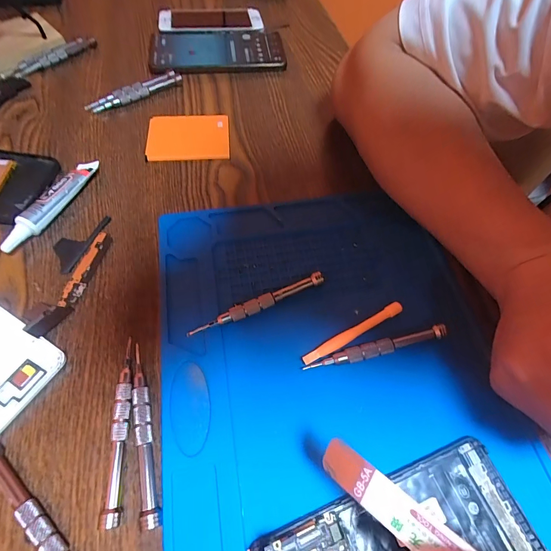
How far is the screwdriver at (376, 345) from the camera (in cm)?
22.9
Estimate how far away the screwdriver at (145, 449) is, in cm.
20.0
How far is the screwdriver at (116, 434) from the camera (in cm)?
20.1
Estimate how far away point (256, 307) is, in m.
0.238
